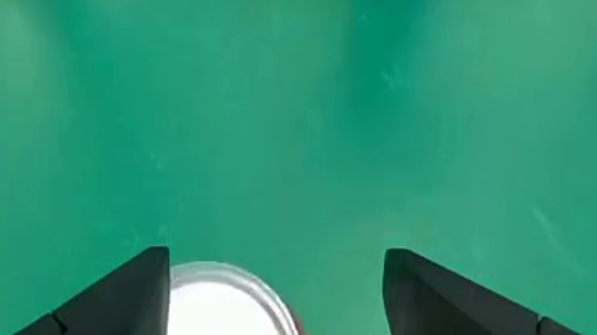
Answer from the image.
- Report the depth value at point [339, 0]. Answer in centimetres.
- 42.1 cm.
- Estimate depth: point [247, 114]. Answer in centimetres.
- 35.4 cm.
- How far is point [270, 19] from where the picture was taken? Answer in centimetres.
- 40.7 cm.
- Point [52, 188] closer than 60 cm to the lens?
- Yes.
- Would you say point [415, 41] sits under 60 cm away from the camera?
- Yes.
